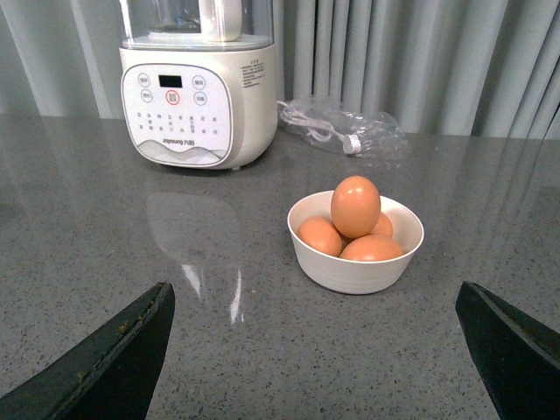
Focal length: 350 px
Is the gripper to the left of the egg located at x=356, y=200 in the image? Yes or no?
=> yes
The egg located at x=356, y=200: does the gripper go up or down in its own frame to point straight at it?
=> down
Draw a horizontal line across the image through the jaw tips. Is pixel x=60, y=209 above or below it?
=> above
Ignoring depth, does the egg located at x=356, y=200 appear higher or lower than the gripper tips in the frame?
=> higher
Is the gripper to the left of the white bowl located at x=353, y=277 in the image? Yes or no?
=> yes
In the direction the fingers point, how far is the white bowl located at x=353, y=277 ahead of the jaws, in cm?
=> 13.7 cm
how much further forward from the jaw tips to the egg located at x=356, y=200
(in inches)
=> 7.1 in
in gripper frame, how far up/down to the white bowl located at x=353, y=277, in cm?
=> 11.1 cm down
